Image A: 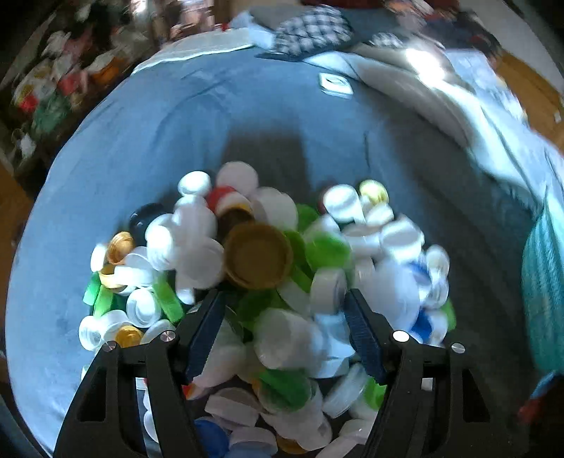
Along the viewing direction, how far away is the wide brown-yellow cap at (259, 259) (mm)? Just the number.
121
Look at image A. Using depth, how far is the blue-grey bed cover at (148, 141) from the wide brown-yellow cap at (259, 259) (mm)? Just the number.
241
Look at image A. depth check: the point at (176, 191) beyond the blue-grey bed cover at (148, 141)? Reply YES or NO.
NO
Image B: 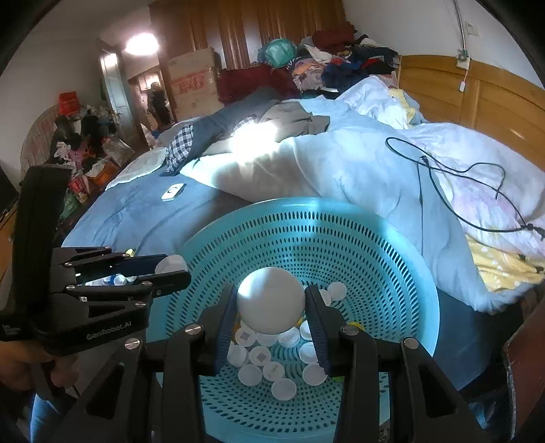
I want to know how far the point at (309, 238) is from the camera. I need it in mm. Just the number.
360
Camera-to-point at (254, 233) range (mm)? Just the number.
359
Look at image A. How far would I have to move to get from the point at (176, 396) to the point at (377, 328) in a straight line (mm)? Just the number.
76
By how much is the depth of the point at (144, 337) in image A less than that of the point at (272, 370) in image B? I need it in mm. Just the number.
124
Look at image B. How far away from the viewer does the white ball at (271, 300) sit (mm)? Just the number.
105
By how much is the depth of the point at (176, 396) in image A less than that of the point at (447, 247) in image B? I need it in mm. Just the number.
208
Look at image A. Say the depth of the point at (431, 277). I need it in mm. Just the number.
127
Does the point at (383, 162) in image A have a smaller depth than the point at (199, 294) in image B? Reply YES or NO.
YES
